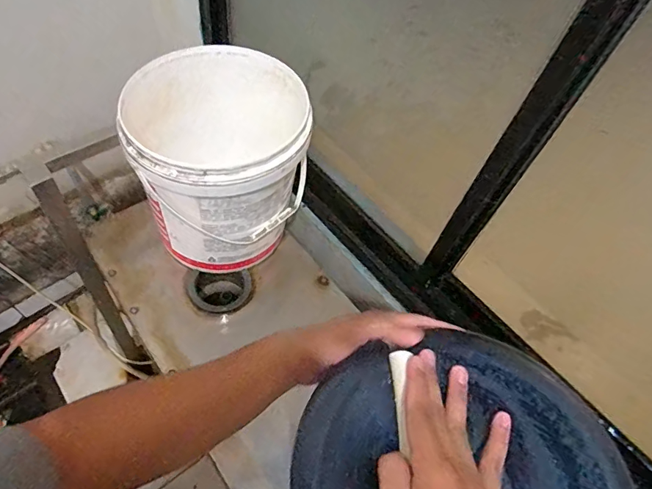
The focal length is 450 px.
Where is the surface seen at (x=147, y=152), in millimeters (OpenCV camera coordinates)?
(-264, -137, 632)

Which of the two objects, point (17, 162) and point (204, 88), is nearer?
point (204, 88)

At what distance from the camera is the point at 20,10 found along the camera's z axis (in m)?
0.97

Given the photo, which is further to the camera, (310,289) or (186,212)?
(310,289)

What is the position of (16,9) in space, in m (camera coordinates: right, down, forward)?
(-0.735, -0.561, 0.969)

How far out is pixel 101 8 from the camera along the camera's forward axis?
1062mm

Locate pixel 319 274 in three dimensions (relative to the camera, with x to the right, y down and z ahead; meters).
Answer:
(-0.016, 0.059, 0.898)

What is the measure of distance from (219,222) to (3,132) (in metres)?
0.84

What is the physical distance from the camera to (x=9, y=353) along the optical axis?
141.1 centimetres

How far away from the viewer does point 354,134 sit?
2.578 ft

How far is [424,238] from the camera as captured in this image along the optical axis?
0.79m

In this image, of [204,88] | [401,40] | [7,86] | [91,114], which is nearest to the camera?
[401,40]

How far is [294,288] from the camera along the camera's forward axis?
0.88 m

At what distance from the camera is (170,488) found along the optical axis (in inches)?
48.19

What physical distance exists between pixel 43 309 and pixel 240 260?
3.374ft

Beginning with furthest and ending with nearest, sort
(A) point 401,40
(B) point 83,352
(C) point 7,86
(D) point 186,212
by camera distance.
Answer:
1. (B) point 83,352
2. (C) point 7,86
3. (D) point 186,212
4. (A) point 401,40

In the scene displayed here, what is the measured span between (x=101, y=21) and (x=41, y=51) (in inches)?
6.80

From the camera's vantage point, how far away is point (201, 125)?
0.85 metres

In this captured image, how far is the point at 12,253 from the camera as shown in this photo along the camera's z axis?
1217mm

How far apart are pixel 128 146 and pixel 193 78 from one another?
0.23 meters

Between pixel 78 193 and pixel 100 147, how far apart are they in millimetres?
572

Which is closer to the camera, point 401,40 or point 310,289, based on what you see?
point 401,40

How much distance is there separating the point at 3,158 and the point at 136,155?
800 millimetres
